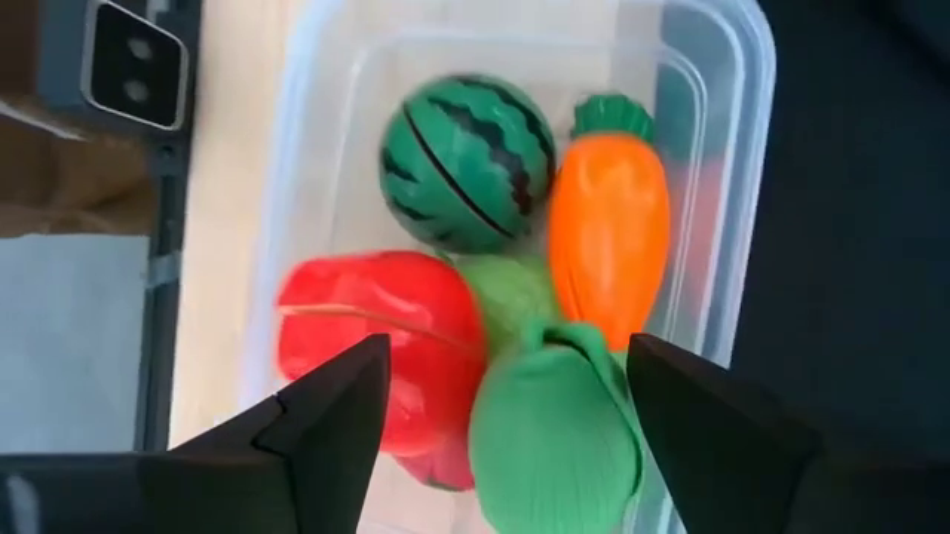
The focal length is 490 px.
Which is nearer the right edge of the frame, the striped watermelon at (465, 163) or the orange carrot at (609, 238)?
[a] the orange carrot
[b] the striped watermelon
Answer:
a
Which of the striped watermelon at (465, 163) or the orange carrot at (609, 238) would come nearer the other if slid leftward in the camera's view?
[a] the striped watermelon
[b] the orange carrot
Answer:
b
